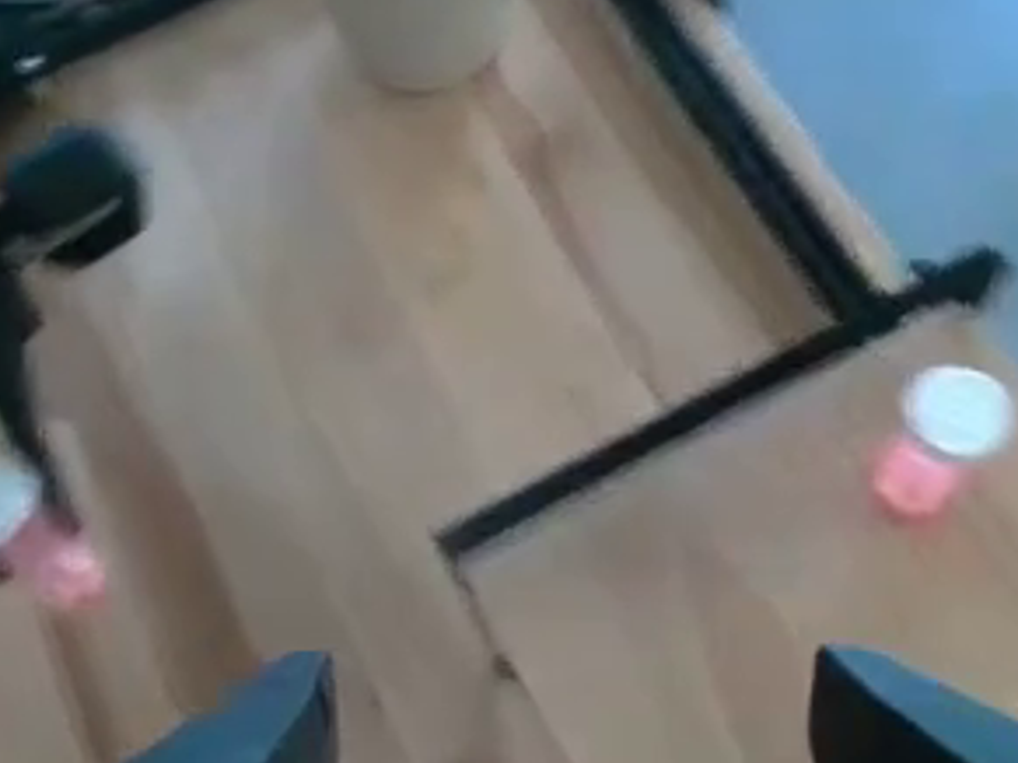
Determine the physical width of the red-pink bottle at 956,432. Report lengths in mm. 24 millimetres.
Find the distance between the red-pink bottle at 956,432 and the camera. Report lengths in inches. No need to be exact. 12 inches.
